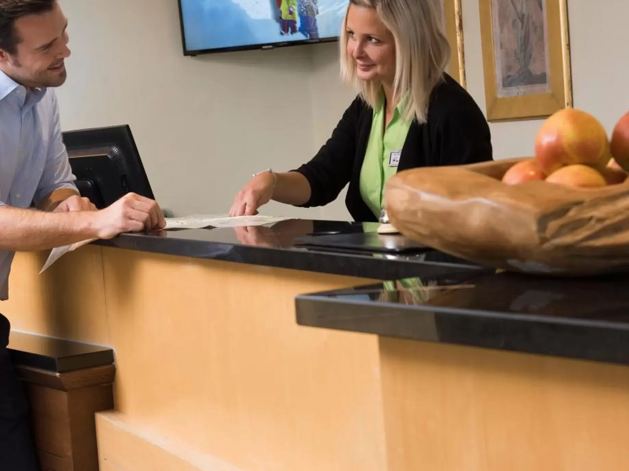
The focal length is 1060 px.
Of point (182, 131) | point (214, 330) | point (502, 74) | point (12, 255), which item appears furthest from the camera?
point (182, 131)

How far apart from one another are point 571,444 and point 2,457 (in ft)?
5.81

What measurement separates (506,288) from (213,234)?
39.4 inches

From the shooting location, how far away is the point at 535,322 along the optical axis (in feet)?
3.12

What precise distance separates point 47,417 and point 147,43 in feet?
12.6

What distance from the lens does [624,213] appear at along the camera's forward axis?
3.50 ft

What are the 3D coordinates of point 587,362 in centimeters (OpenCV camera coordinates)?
(25, 12, 100)

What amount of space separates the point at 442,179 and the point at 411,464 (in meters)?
0.32

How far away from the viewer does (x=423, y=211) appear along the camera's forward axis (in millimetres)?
1204

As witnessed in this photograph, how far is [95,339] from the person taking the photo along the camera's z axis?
8.05 ft

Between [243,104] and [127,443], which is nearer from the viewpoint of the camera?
[127,443]

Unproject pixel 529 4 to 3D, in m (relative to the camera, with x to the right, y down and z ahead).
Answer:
(0.92, -0.99, 4.64)

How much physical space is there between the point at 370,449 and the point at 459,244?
48 centimetres

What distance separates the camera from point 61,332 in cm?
262

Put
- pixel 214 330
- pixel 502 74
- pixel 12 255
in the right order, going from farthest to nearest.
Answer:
pixel 502 74, pixel 12 255, pixel 214 330

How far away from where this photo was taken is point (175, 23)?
606 cm

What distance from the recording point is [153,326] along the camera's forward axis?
217cm

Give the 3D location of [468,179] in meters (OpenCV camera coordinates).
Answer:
(0.17, -0.06, 1.19)

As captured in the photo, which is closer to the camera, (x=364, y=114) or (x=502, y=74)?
(x=364, y=114)

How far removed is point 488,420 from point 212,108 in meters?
5.25

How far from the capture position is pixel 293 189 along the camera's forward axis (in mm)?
2877

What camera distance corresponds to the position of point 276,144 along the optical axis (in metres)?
6.35

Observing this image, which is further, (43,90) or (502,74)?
(502,74)
